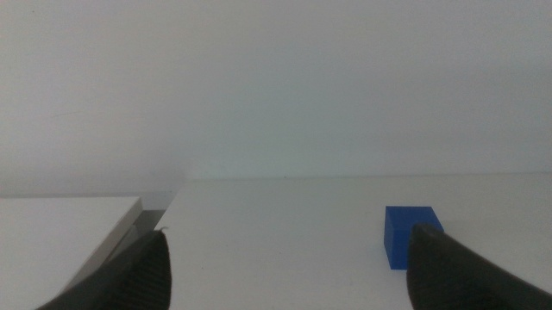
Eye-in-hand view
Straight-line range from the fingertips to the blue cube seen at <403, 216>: 0.341 metres.
